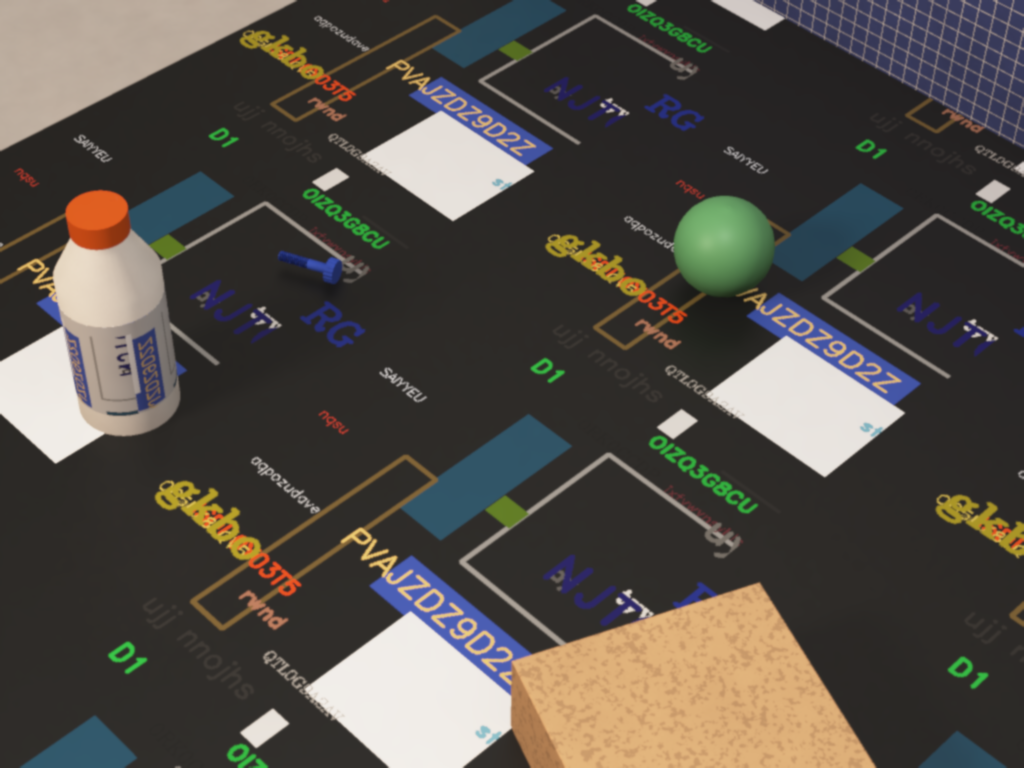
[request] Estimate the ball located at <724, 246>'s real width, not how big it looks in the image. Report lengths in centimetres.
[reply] 5.5 cm
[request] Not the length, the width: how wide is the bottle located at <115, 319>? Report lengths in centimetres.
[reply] 5.3 cm
